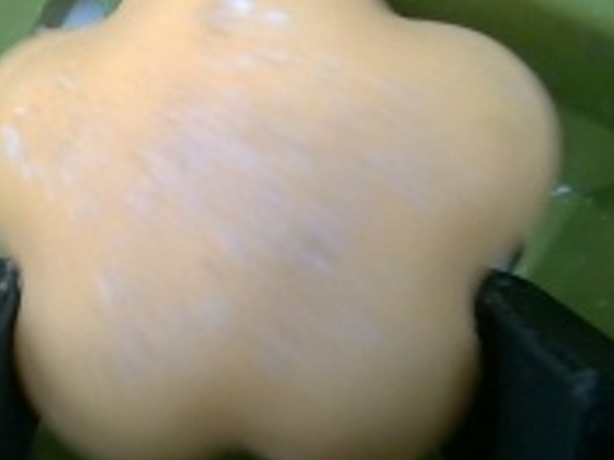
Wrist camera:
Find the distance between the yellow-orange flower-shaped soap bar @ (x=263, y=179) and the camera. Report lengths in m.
0.074
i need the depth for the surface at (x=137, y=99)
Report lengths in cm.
7.6
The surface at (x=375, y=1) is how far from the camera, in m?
0.082
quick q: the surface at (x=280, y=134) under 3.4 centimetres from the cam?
no
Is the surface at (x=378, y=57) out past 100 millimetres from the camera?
no
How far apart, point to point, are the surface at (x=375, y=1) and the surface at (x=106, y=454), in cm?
5.4
